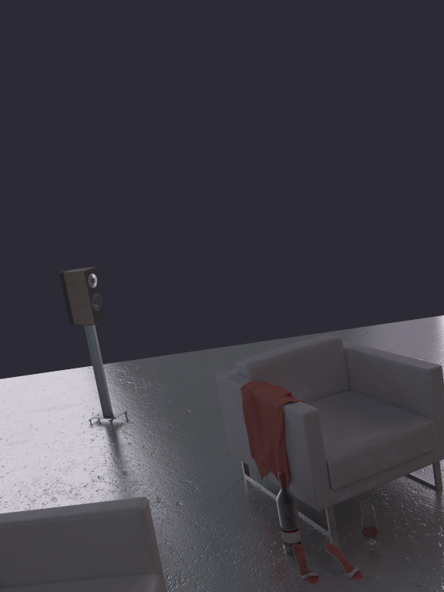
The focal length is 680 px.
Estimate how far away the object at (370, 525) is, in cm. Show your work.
Edge pixels: (368, 500), (371, 549)
Physical span ~ 25.1 cm
Span in pixels = sqrt((371 - 368)**2 + (549 - 500)**2) = 49 px
Distance from the camera = focal length * physical span / span in pixels = 680 * 25.1 / 49 = 348.3 cm
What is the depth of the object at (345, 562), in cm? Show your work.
Edge pixels: (325, 544), (360, 579)
Physical span ~ 24.1 cm
Span in pixels = sqrt((360 - 325)**2 + (579 - 544)**2) = 49 px
Distance from the camera = focal length * physical span / span in pixels = 680 * 24.1 / 49 = 334.4 cm
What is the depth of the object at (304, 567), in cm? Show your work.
Edge pixels: (293, 544), (314, 583)
Physical span ~ 21.9 cm
Span in pixels = sqrt((314 - 293)**2 + (583 - 544)**2) = 44 px
Distance from the camera = focal length * physical span / span in pixels = 680 * 21.9 / 44 = 338.5 cm
